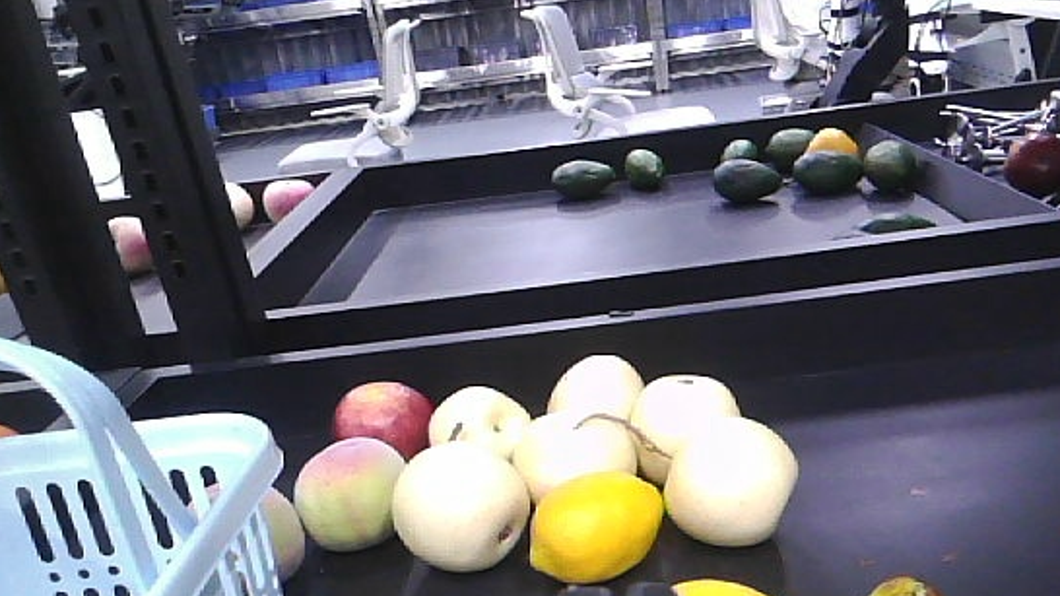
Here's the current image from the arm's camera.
Tell me if the apple at 463,497 is wider than 30mm. Write 1 for yes and 0 for no.
=> 1
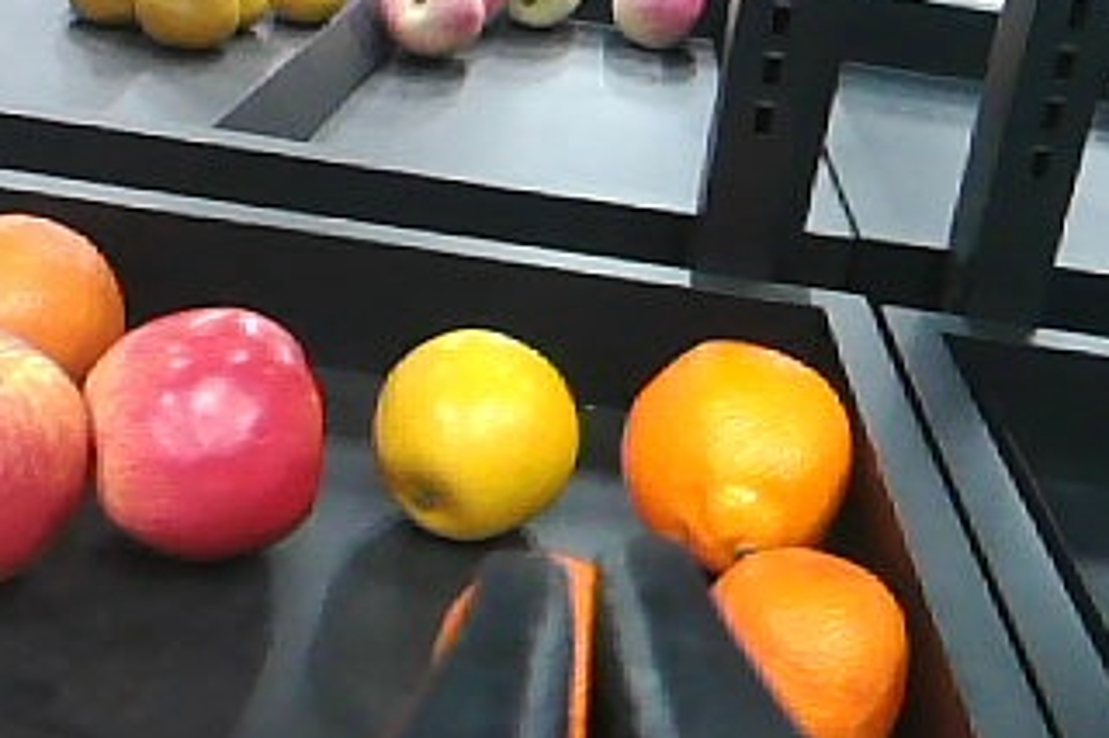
Tell me if the lemon at 473,431 is wider than 100mm. Write 1 for yes and 0 for no.
=> 0
